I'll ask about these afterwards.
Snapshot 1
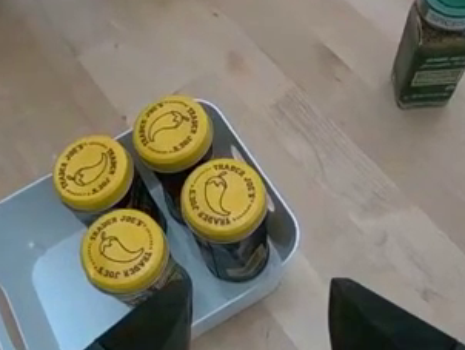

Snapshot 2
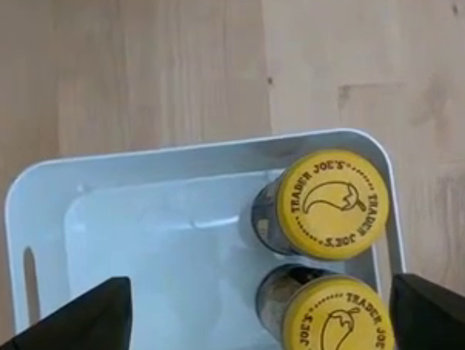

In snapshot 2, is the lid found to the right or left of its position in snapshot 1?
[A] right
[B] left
A
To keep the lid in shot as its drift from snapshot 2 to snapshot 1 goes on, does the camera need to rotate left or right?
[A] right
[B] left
B
